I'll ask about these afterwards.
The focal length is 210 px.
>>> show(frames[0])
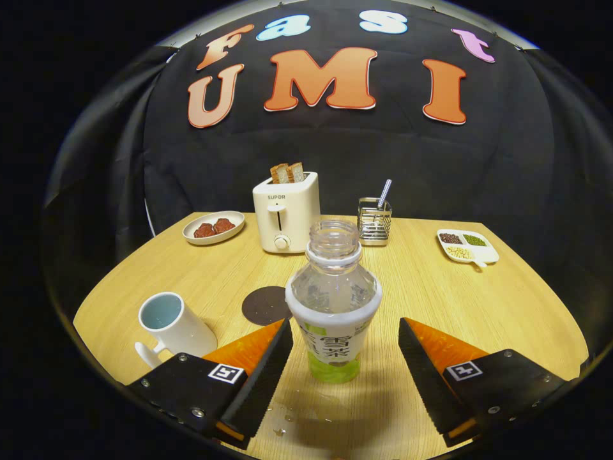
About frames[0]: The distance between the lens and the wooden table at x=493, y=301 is 9.0 inches.
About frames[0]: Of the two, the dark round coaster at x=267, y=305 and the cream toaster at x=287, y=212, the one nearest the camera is the dark round coaster.
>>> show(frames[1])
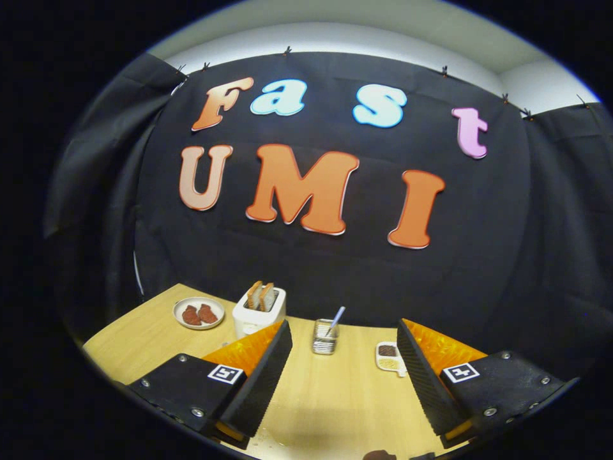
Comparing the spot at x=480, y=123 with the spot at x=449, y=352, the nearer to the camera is the spot at x=449, y=352.
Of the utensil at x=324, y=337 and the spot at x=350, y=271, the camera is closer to the utensil at x=324, y=337.
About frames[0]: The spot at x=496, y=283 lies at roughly 10.4 inches from the camera.
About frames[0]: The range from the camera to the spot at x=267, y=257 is 17.8 inches.
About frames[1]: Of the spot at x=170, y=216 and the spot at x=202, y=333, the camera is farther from the spot at x=170, y=216.
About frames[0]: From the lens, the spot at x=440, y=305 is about 10.0 inches away.
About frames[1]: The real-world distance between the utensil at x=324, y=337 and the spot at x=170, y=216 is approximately 34.2 inches.
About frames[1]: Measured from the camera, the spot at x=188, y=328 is 21.6 inches away.
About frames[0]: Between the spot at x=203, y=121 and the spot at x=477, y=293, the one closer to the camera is the spot at x=477, y=293.
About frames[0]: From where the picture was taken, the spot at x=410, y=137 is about 19.0 inches away.
